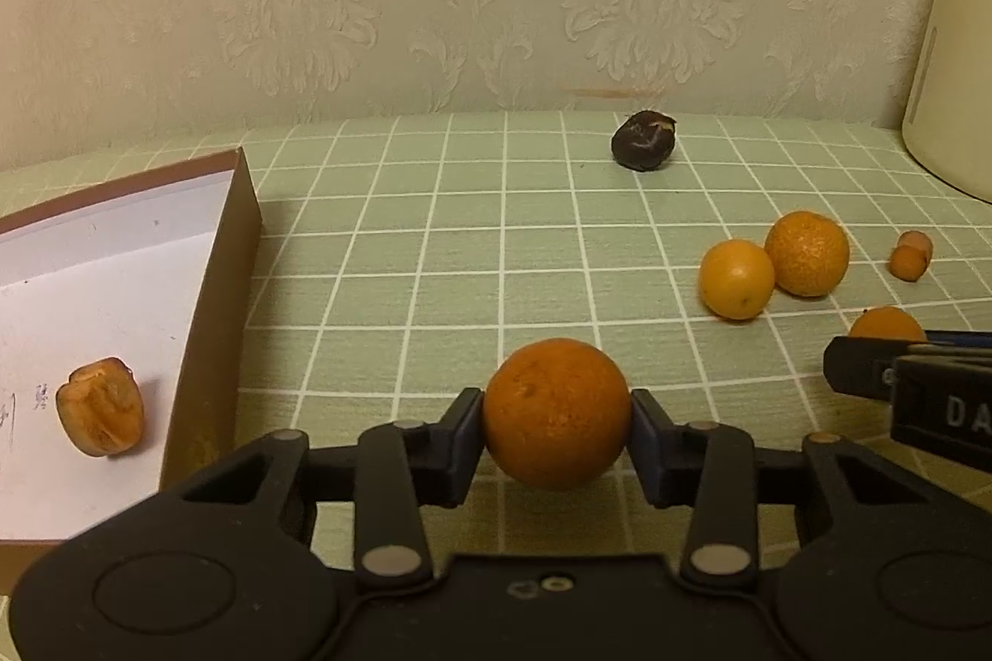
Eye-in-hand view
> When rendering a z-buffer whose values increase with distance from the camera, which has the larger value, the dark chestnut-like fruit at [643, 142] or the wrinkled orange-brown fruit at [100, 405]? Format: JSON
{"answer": "the dark chestnut-like fruit"}
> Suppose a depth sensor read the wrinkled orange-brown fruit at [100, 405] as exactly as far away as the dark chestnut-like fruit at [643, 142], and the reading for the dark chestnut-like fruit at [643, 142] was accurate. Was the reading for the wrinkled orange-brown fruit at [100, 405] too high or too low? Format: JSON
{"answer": "too high"}
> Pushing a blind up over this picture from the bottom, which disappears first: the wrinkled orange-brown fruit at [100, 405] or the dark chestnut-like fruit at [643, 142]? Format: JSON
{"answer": "the wrinkled orange-brown fruit"}
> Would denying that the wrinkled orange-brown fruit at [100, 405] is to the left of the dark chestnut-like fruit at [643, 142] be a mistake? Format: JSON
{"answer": "yes"}
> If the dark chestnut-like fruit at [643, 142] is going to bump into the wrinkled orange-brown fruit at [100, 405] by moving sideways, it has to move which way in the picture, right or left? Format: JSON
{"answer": "left"}
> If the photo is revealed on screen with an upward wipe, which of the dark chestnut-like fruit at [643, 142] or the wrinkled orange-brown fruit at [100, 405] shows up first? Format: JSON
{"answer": "the wrinkled orange-brown fruit"}
